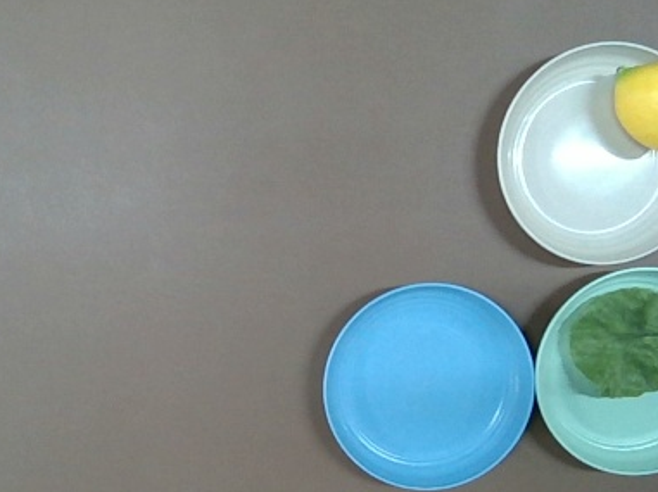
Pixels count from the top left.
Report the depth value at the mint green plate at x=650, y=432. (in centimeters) 64.1 centimeters, roughly.
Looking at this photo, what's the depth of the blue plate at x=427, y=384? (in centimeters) That's 64.1 centimeters.
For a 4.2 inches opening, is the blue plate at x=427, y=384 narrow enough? nope
